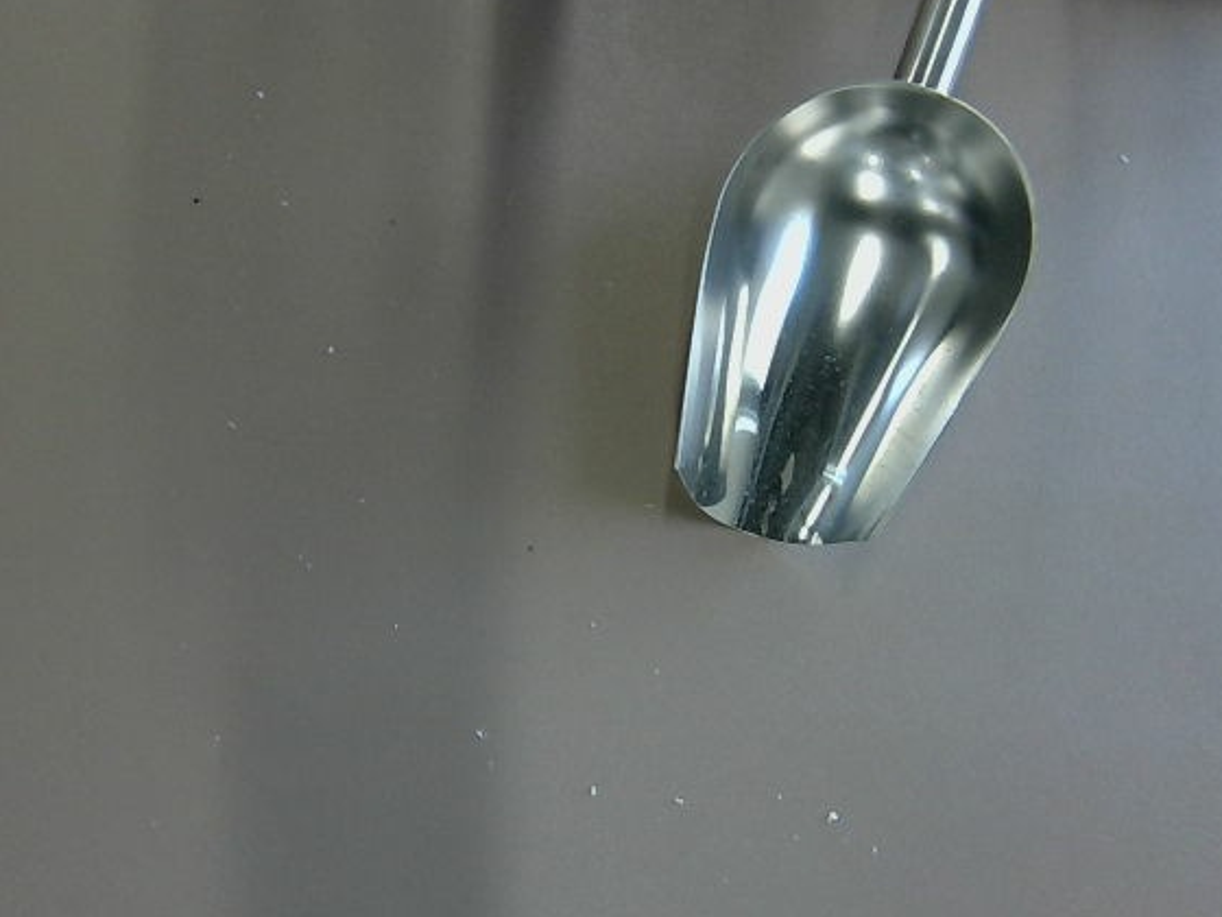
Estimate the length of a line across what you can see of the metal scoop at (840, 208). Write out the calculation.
Physical span ≈ 9.5 cm
Opposite edges: (727, 176), (1029, 263)
Span in the image = sqrt((1029 - 727)^2 + (263 - 176)^2) = 314 px
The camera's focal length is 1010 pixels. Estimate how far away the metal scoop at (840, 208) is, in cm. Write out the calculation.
Distance = focal length * physical span / span in the image = 1010 * 9.5 / 314 = 30.6 cm
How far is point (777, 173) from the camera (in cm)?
31.2
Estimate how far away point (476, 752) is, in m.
0.342
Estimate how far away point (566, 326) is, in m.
0.348
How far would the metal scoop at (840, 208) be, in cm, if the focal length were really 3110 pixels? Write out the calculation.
Distance = focal length * physical span / span in the image = 3110 * 9.5 / 314 = 94.1 cm
